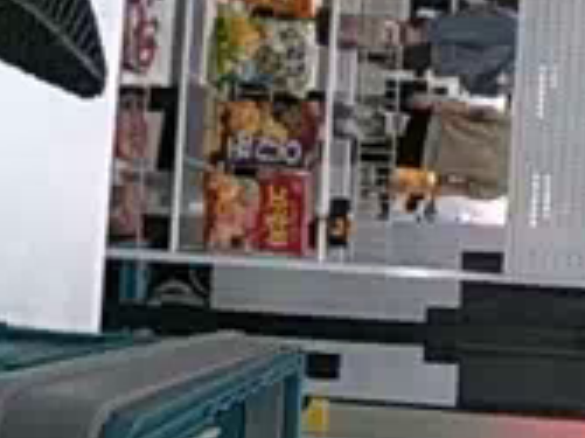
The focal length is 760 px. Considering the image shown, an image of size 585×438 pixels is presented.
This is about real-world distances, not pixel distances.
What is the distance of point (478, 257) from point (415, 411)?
79.2 centimetres

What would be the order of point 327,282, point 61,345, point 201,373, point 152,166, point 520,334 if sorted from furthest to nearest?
point 327,282, point 152,166, point 520,334, point 61,345, point 201,373

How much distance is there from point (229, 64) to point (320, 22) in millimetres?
230

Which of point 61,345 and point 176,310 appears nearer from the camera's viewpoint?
point 61,345

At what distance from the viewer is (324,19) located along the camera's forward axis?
1.656 metres

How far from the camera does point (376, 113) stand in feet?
4.559

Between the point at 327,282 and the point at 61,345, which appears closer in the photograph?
the point at 61,345

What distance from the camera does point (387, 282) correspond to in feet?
7.668

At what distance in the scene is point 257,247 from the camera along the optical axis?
1.608 m

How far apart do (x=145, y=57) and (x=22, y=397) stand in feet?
5.159

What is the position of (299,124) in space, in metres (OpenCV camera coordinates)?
(0.022, -0.196, 1.617)

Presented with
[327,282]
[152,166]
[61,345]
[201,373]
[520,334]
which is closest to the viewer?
[201,373]

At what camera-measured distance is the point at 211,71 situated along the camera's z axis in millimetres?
1591

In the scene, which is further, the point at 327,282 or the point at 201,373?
the point at 327,282

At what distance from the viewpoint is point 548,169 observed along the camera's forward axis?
153.5 centimetres

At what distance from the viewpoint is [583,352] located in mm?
1427

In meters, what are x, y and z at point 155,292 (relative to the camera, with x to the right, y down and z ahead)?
(-0.426, 0.239, 2.510)

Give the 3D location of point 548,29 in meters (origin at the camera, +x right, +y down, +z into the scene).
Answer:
(0.534, -0.395, 1.545)

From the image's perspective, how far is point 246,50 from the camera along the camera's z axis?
63.03 inches

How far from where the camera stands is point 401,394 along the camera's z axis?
227.7cm

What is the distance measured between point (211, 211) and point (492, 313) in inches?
23.66

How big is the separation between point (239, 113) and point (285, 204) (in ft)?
0.681

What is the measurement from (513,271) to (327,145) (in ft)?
1.573
